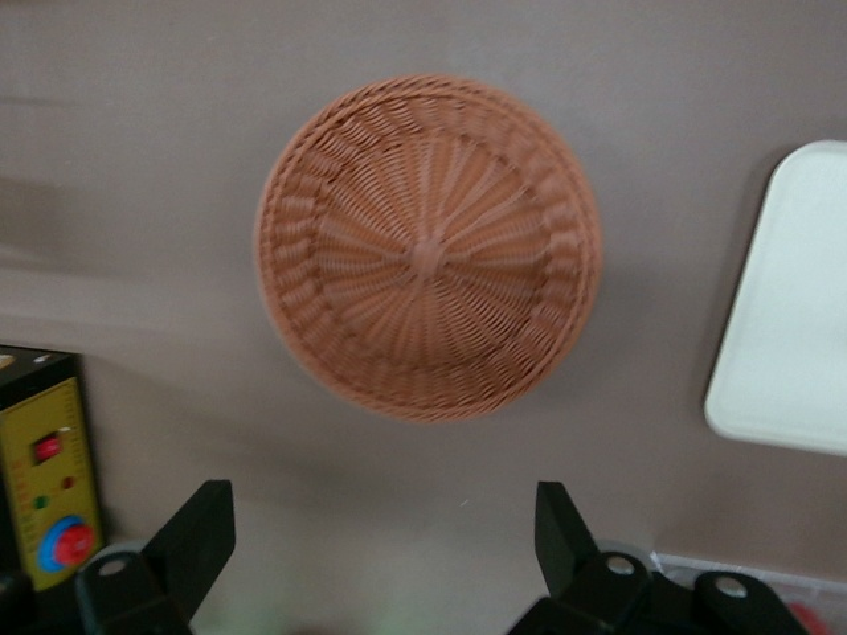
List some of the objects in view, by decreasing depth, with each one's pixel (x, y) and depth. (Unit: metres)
1. yellow black control box: [50, 520], 0.551 m
2. round brown wicker basket: [429, 246], 0.475 m
3. white plastic tray: [780, 377], 0.472 m

